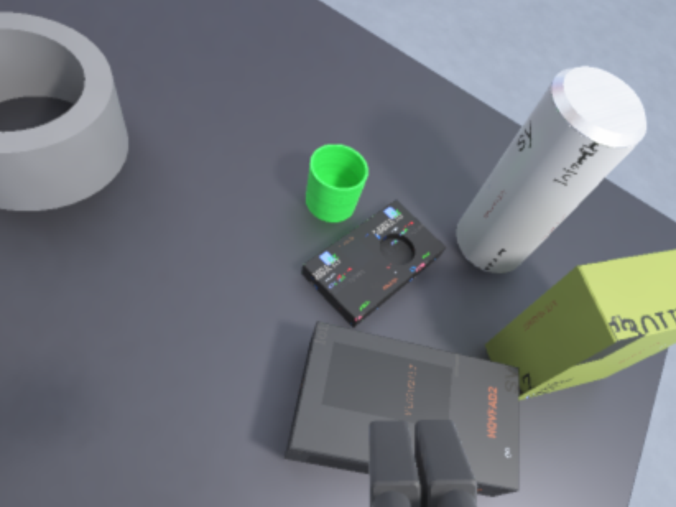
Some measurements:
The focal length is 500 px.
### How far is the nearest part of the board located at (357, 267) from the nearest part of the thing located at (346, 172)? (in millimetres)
Approx. 13 mm

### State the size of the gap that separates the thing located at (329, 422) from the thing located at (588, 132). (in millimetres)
Approx. 78 mm

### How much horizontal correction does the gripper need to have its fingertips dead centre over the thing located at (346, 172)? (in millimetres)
Approx. 198 mm

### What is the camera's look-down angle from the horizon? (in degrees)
Approx. 57 deg

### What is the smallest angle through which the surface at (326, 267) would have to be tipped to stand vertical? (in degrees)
Approx. 90 deg

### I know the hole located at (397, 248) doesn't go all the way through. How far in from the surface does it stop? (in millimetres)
Approx. 6 mm

